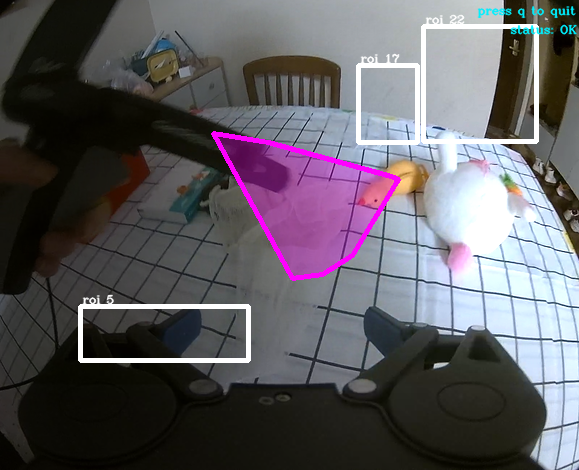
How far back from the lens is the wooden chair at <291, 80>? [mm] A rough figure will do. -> Relative to the camera, the wooden chair at <291, 80> sits at a depth of 1019 millimeters.
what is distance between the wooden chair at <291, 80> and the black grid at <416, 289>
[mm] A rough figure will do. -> The straight-line distance between the wooden chair at <291, 80> and the black grid at <416, 289> is 1107 millimeters.
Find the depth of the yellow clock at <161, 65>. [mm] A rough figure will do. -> Along the camera's viewing axis, the yellow clock at <161, 65> is 842 millimeters out.
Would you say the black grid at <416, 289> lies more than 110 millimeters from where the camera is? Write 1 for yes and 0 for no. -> 1
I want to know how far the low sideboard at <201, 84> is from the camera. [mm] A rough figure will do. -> The depth of the low sideboard at <201, 84> is 941 millimeters.
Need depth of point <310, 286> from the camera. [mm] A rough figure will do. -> The depth at point <310, 286> is 242 millimeters.
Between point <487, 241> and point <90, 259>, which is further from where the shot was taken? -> Of point <90, 259> and point <487, 241>, the more remote from the camera is point <90, 259>.
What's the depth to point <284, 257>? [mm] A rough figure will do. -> In this image, the depth of point <284, 257> is roughly 263 millimeters.
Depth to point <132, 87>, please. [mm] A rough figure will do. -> The depth at point <132, 87> is 723 millimeters.
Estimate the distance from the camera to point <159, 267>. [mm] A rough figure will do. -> Along the camera's viewing axis, point <159, 267> is 275 millimeters out.
